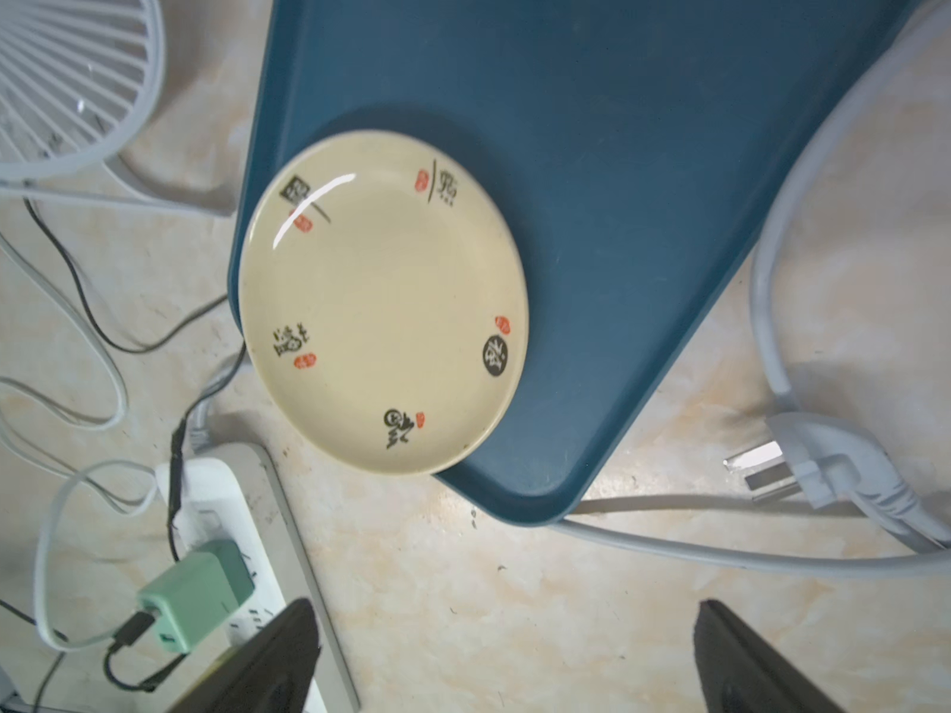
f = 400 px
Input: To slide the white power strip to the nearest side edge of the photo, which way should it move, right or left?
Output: left
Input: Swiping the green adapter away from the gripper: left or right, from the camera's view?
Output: left
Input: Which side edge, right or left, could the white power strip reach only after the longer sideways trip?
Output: right
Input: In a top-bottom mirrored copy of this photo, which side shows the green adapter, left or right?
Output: left
